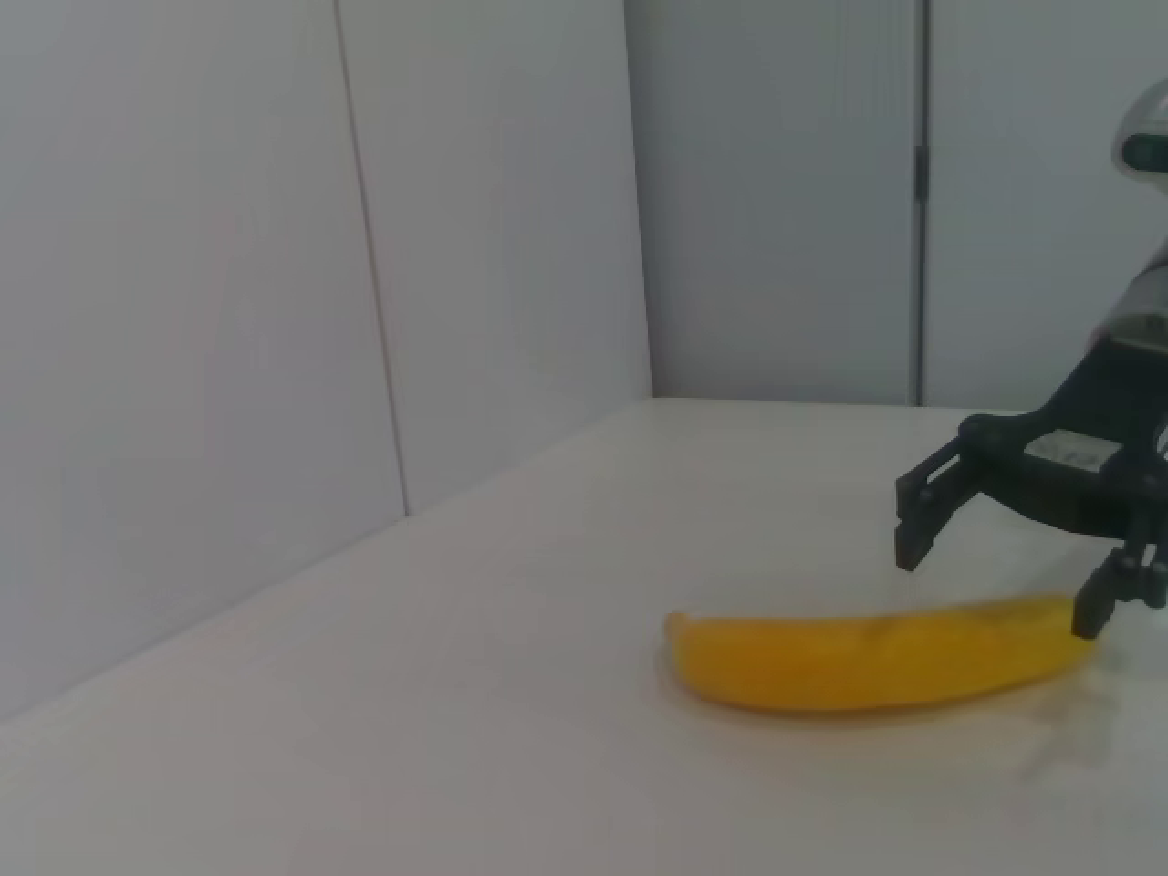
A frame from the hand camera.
Measure the width of the yellow banana at [876, 661] from the image. Roughly is fine.
0.04 m
How long do you think the yellow banana at [876, 661] is? Roughly is fine.
I'd put the yellow banana at [876, 661] at 0.17 m.
